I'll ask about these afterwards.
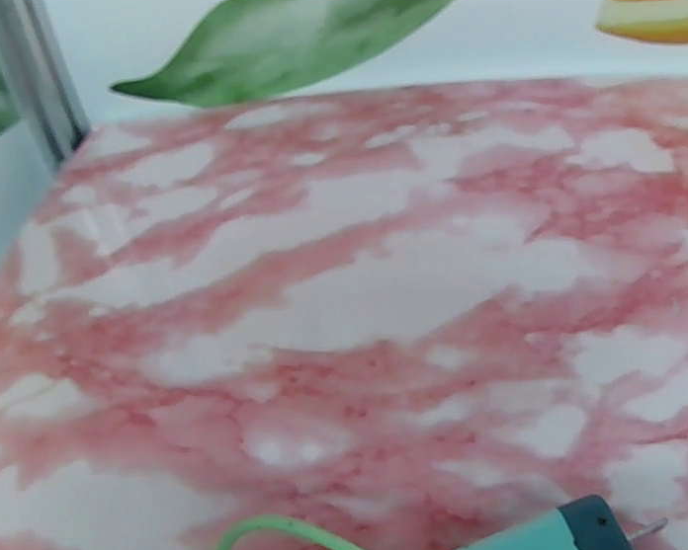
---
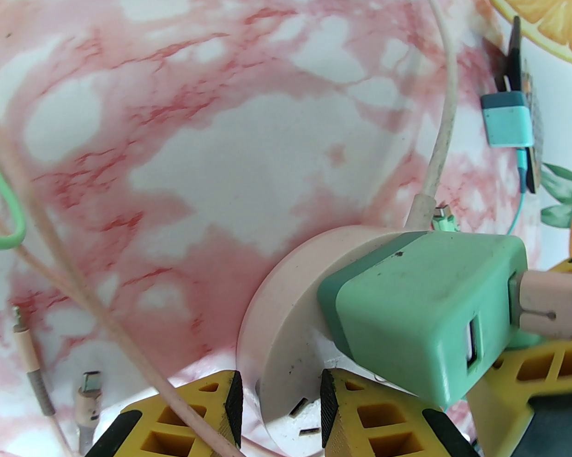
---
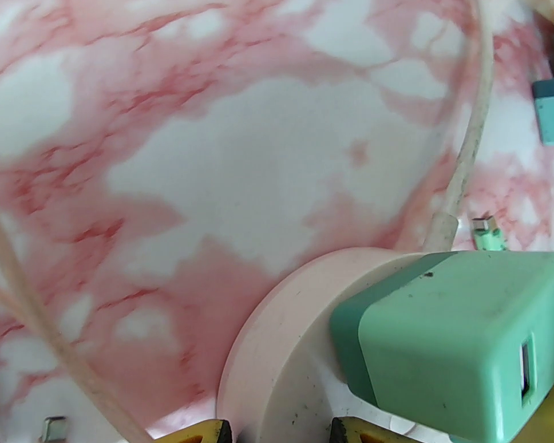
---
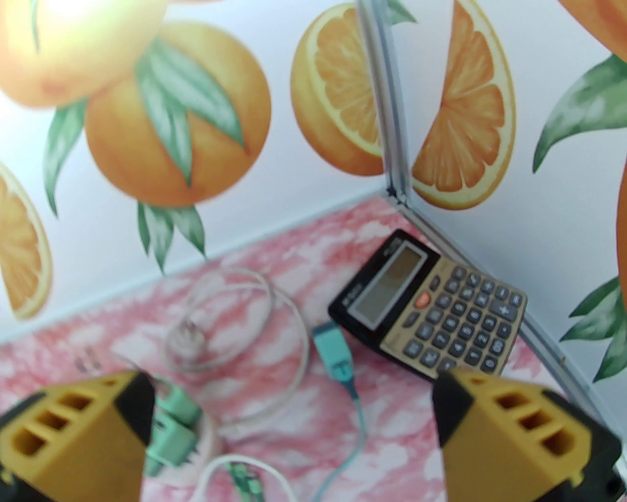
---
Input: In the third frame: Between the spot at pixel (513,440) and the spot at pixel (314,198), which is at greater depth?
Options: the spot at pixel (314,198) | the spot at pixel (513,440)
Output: the spot at pixel (314,198)
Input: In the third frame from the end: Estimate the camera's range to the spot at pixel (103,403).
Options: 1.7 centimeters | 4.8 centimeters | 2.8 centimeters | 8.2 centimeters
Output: 8.2 centimeters
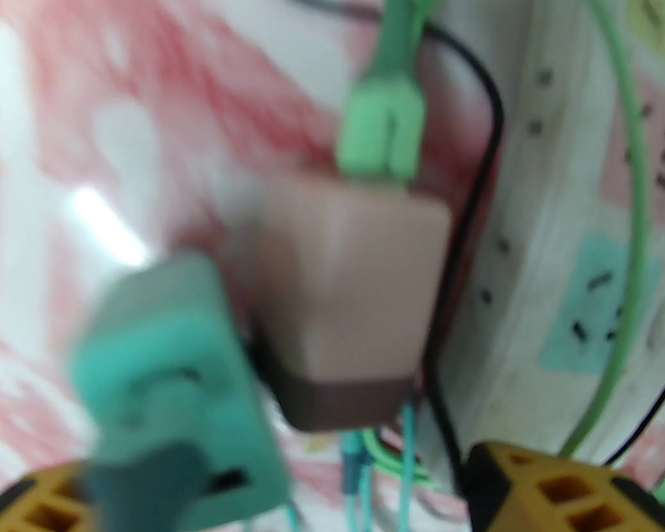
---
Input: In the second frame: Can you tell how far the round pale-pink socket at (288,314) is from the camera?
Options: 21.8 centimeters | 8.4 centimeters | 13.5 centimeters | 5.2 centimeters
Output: 8.4 centimeters
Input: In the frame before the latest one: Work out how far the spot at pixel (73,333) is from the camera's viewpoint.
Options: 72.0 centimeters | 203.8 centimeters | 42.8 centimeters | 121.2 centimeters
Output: 42.8 centimeters
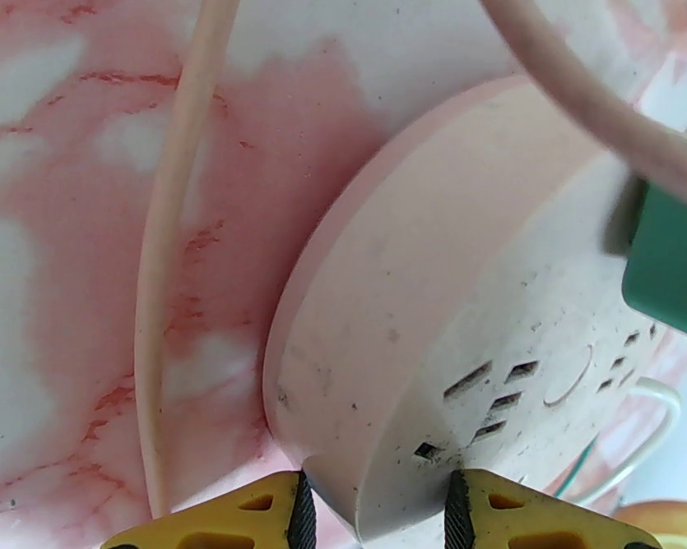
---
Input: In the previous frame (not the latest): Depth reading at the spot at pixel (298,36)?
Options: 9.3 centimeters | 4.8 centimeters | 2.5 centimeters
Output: 9.3 centimeters
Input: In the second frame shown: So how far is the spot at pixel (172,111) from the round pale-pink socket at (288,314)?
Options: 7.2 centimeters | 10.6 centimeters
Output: 7.2 centimeters
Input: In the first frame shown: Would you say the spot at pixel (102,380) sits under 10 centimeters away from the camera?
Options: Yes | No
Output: No
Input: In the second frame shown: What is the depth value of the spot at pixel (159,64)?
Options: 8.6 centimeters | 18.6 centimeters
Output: 8.6 centimeters
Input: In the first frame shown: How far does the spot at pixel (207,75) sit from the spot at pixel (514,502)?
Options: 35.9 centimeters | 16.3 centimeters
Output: 35.9 centimeters
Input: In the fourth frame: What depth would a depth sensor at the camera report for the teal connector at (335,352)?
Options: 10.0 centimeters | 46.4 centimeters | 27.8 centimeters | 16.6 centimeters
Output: 27.8 centimeters
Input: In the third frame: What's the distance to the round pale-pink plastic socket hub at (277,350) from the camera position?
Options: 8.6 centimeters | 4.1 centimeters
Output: 8.6 centimeters
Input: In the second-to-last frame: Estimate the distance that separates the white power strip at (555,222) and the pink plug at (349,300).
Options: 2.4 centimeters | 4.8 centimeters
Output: 4.8 centimeters
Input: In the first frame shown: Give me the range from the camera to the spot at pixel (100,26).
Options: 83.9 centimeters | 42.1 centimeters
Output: 42.1 centimeters
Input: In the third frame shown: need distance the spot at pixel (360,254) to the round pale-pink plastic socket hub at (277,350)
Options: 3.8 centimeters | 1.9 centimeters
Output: 3.8 centimeters
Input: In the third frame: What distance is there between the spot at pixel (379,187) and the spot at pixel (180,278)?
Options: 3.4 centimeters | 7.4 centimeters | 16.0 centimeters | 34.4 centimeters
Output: 7.4 centimeters
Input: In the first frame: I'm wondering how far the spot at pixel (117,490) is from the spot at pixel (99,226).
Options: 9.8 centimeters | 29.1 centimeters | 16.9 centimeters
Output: 16.9 centimeters
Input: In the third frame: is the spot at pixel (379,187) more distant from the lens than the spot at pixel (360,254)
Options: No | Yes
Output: Yes
